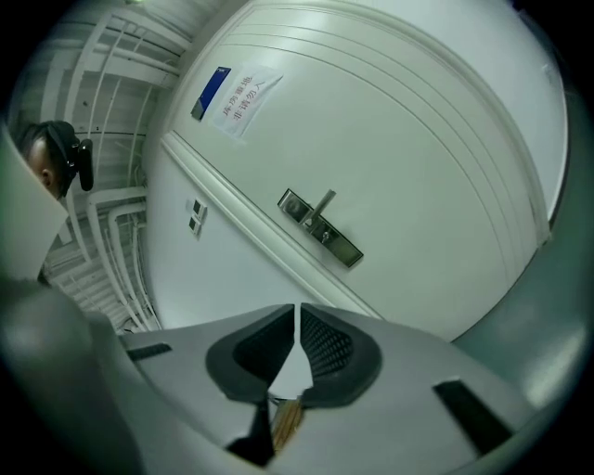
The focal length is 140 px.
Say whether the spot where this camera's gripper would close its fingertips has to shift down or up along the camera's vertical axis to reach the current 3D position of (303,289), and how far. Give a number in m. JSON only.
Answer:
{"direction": "down", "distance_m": 0.160}

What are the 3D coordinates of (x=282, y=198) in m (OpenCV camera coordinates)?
(-0.050, -0.122, 0.444)

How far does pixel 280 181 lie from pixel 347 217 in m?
0.239

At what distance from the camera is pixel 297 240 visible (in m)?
0.480

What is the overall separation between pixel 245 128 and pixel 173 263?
1.056 m

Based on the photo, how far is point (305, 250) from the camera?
485 mm

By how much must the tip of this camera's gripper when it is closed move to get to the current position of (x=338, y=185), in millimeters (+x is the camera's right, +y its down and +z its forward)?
(123, -202, 279)

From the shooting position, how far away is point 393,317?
0.459 meters

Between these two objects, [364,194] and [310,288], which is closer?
[364,194]

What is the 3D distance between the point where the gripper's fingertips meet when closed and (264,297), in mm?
586

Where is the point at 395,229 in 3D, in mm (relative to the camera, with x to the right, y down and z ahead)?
(292, -21, 371)

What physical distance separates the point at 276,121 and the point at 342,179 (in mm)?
284

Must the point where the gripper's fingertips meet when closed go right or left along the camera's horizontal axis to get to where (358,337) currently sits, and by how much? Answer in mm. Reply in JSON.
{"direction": "right", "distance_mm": 35}

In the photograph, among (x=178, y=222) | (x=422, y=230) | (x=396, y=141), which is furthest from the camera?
(x=178, y=222)

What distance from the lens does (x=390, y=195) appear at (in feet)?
1.140

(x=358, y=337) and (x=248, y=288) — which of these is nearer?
(x=358, y=337)

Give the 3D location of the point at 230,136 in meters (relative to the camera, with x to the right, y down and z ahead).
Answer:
(-0.253, -0.374, 0.432)

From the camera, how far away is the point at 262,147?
413mm

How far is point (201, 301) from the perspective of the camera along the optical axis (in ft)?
2.801

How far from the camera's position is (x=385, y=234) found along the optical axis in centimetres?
38.5

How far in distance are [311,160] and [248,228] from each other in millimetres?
323

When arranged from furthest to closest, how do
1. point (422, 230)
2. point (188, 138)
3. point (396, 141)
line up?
point (188, 138) → point (422, 230) → point (396, 141)

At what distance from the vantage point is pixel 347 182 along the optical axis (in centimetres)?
37.5

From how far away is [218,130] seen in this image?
0.435 metres

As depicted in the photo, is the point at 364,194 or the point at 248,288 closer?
the point at 364,194

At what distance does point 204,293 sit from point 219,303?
136 millimetres

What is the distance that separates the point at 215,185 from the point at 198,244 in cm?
35.8
